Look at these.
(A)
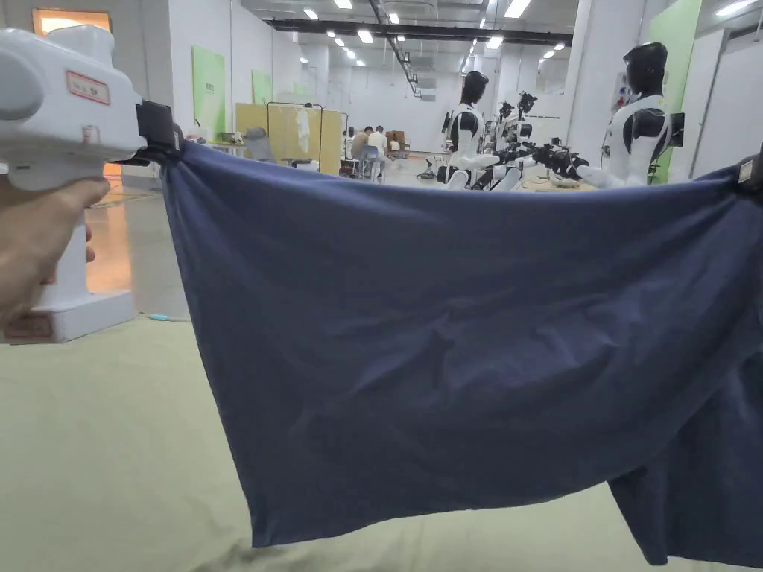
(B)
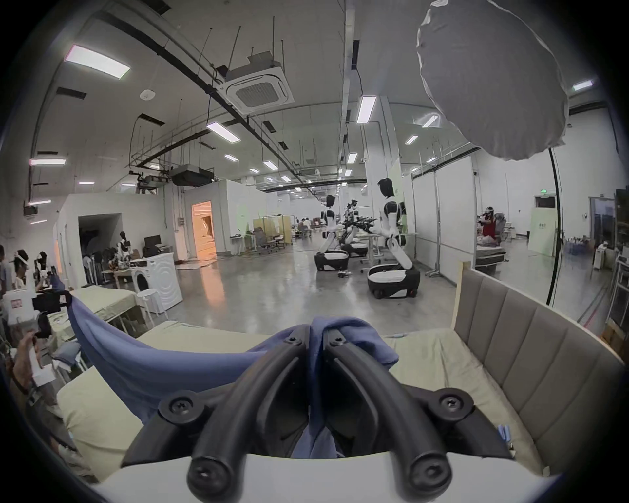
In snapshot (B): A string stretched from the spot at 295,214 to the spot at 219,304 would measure 600cm.
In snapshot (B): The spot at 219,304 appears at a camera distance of 260cm.
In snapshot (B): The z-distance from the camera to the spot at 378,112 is 496cm.
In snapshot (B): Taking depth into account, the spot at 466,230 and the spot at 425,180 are 146cm apart.
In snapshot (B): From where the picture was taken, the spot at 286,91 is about 228cm away.
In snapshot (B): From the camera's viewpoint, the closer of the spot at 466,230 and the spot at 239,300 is the spot at 466,230.
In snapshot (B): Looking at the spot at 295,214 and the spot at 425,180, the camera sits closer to the spot at 425,180.
